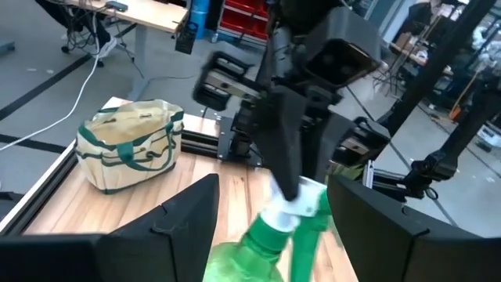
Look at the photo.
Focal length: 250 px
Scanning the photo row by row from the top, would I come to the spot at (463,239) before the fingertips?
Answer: no
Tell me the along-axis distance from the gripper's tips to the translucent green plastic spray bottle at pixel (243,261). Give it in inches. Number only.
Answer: 2.0
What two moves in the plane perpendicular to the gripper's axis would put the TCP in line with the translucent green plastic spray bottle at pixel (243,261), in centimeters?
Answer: 1.7 to the left, 9.2 down
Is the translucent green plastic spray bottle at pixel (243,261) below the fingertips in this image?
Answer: yes
